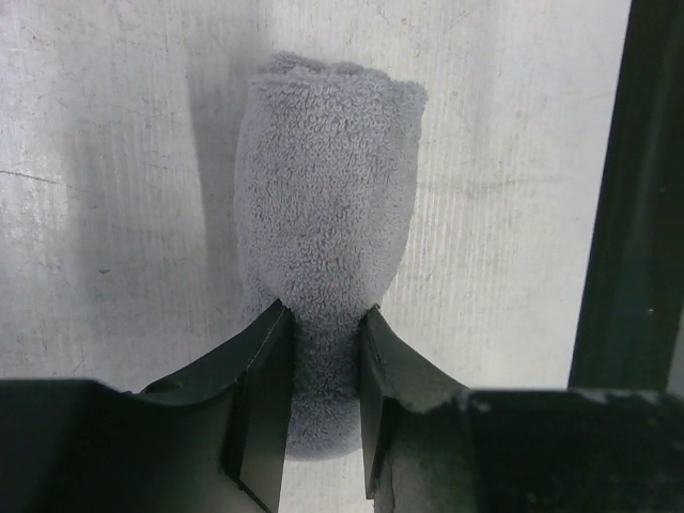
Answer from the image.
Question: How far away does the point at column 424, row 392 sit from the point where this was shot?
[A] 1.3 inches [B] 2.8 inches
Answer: B

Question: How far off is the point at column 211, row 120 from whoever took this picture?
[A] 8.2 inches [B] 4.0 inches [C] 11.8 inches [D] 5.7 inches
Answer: D

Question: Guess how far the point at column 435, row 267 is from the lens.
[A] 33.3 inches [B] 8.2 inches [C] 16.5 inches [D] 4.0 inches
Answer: B

